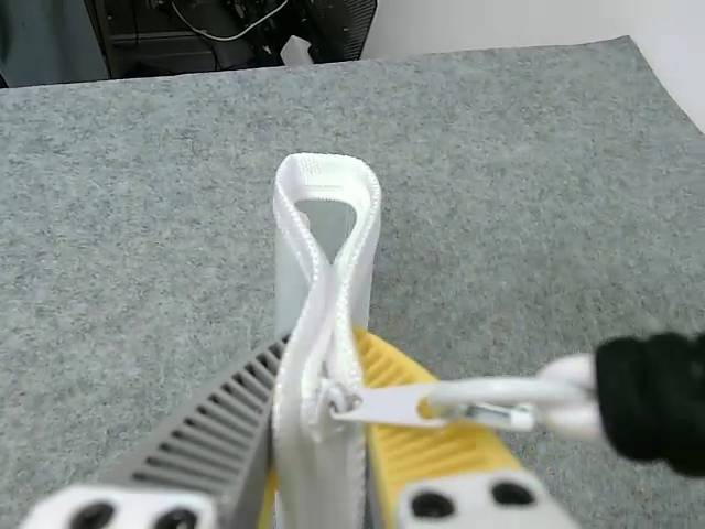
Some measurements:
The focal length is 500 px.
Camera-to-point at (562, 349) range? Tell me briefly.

Close to 0.388 m.

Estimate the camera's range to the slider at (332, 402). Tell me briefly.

Around 0.103 m.

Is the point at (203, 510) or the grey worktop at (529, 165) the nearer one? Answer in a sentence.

The point at (203, 510) sits closer.

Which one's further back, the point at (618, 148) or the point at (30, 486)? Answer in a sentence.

That would be the point at (618, 148).

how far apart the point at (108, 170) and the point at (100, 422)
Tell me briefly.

Close to 0.179 m.

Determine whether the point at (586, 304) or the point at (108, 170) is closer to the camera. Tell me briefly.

The point at (108, 170), it seems.

